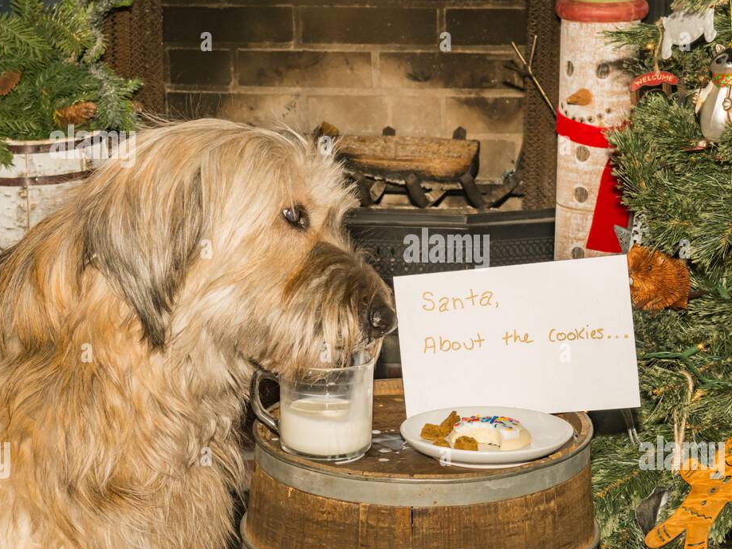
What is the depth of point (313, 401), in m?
2.174
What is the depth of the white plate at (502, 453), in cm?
224.6
